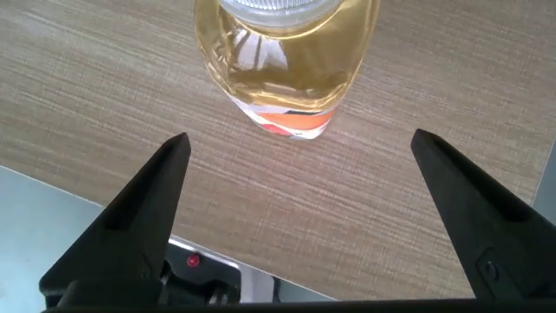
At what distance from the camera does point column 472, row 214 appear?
85 millimetres
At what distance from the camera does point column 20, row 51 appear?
257 millimetres
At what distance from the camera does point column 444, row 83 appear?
216 millimetres
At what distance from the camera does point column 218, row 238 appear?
222 millimetres
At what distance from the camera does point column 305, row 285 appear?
213 millimetres
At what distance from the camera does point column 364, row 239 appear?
211 millimetres
